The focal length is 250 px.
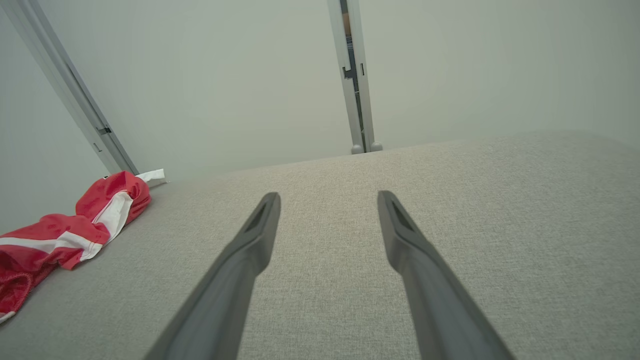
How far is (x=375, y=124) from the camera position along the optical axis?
841 mm

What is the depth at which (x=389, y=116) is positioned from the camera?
0.820 m

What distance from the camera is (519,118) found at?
0.749 m

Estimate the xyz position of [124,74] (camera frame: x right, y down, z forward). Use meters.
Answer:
(-0.712, -0.381, 0.873)

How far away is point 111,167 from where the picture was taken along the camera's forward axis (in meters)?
0.949

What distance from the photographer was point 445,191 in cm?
33.6

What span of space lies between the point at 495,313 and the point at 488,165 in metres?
0.246

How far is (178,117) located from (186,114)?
40mm

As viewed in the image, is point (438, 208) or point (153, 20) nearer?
point (438, 208)

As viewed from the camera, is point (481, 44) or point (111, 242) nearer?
point (111, 242)

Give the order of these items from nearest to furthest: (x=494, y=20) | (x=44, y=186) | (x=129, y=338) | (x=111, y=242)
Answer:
(x=129, y=338)
(x=111, y=242)
(x=494, y=20)
(x=44, y=186)

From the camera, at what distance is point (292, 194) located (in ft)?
1.353

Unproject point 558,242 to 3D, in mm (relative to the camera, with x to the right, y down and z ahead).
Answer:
(235, 63, 235)

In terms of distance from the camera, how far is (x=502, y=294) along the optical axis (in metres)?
0.208

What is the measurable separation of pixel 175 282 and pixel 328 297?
0.197m

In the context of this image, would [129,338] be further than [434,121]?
No

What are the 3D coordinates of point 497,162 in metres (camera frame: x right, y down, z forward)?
(0.273, -0.026, 0.375)

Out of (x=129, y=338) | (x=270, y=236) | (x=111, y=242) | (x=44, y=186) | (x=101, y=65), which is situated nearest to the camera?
(x=270, y=236)

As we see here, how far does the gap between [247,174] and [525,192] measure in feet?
1.581

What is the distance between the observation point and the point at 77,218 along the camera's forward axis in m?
0.413

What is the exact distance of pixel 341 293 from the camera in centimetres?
24.1

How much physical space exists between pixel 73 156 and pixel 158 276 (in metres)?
0.835

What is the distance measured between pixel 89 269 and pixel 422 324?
0.501m
